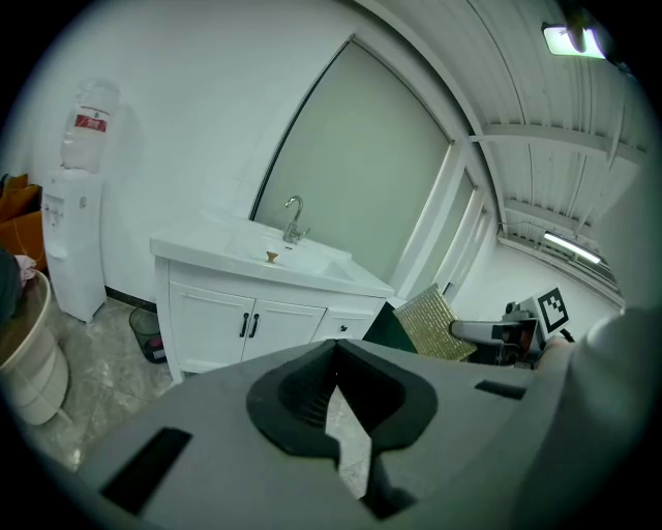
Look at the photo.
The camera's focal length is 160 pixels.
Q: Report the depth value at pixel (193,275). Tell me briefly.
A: Along the camera's viewing axis, pixel (193,275) is 38.2 cm out.
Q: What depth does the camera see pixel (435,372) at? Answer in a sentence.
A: Relative to the camera, pixel (435,372) sits at a depth of 4.9 cm.
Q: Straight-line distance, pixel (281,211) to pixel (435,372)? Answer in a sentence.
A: Measured point to point, pixel (281,211) and pixel (435,372) are 111.4 cm apart.
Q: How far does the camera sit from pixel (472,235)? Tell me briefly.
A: Judging by eye, pixel (472,235) is 200.7 cm from the camera.
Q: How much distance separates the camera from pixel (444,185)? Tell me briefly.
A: The range from the camera to pixel (444,185) is 144.6 cm.
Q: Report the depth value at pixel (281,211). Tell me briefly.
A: Measured from the camera, pixel (281,211) is 101.1 cm away.
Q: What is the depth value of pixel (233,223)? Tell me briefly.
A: The depth of pixel (233,223) is 75.9 cm.
